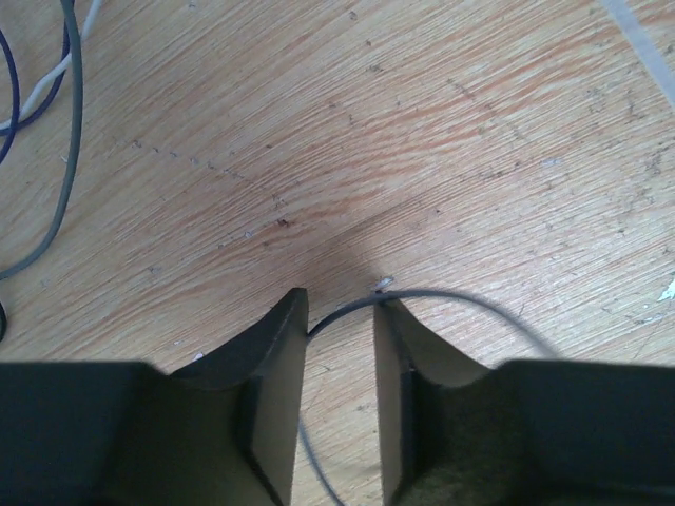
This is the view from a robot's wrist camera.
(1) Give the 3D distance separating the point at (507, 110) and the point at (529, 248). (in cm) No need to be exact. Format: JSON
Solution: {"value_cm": 5}
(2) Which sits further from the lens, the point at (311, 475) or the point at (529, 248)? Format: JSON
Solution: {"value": "point at (311, 475)"}
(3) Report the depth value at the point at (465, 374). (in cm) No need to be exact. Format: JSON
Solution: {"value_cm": 7}
